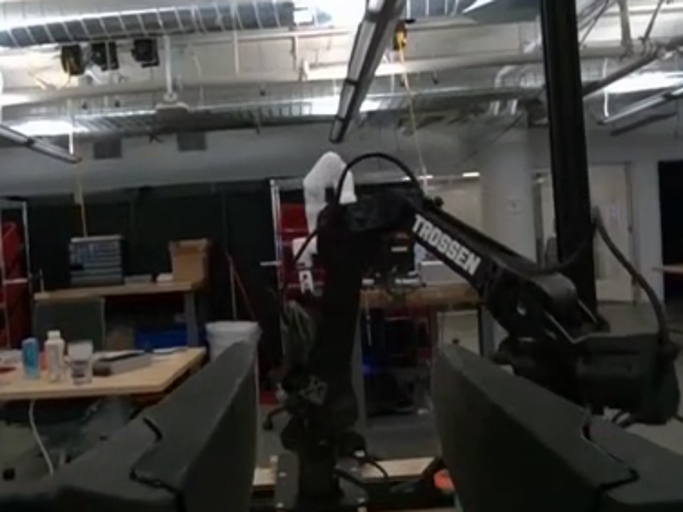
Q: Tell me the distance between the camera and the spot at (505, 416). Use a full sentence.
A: The distance between the lens and the spot at (505, 416) is 0.08 m.
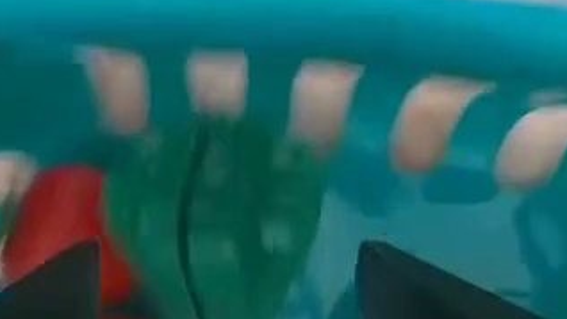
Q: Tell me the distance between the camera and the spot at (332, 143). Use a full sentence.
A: The distance between the lens and the spot at (332, 143) is 0.16 m.
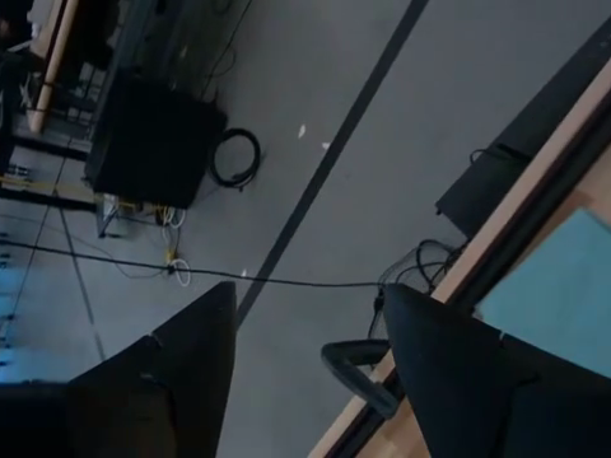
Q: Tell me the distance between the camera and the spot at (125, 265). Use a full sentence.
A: The distance between the lens and the spot at (125, 265) is 2.98 m.
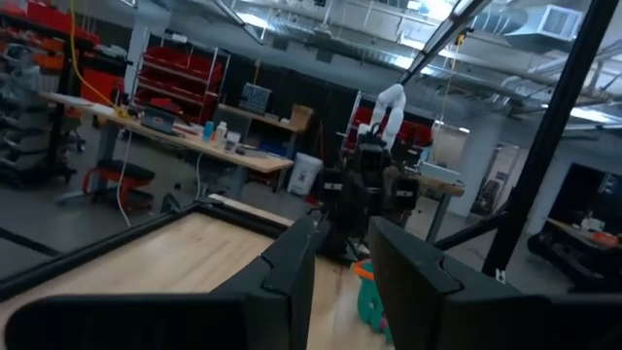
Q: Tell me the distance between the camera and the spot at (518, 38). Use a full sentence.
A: The distance between the lens and the spot at (518, 38) is 3.19 m.
